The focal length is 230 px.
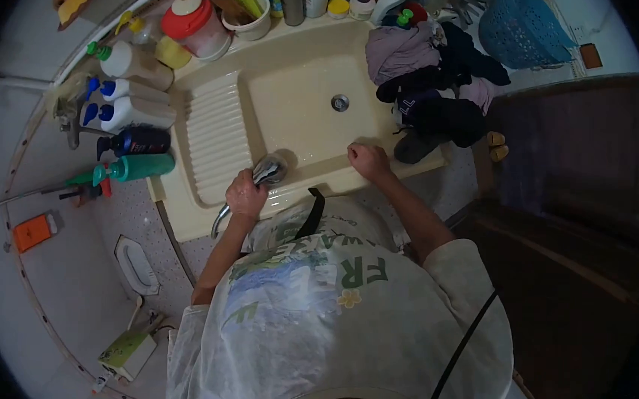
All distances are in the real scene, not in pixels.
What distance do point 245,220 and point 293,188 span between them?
14.6cm

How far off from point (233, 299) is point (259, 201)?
32.7cm

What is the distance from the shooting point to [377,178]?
0.503m

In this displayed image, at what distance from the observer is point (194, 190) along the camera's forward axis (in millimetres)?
573

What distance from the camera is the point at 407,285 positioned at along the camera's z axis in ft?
0.759

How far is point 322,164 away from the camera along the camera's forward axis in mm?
741

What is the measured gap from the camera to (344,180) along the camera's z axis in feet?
1.870

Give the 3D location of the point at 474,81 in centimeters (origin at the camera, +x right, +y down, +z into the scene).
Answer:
(50.6, -37.6, 54.7)

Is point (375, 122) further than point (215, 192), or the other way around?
point (375, 122)

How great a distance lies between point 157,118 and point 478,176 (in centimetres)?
166.2

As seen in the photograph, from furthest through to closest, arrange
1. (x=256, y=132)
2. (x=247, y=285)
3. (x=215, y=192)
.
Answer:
(x=256, y=132)
(x=215, y=192)
(x=247, y=285)

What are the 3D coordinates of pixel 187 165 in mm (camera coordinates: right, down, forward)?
(-369, -93, 567)

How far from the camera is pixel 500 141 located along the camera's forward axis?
124.2 centimetres

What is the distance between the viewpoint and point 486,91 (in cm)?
54.4

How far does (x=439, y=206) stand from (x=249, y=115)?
125.3 cm

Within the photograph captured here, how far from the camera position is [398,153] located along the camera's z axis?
527 mm

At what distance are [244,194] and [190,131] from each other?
27.9 centimetres

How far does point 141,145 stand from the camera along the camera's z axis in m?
0.407

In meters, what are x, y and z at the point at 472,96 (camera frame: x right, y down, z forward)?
(0.505, -0.333, 0.575)

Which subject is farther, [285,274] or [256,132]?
[256,132]

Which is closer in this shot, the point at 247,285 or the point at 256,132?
the point at 247,285

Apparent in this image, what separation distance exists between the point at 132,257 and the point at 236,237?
58.39 inches

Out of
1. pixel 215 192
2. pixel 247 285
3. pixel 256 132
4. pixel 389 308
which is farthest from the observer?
pixel 256 132
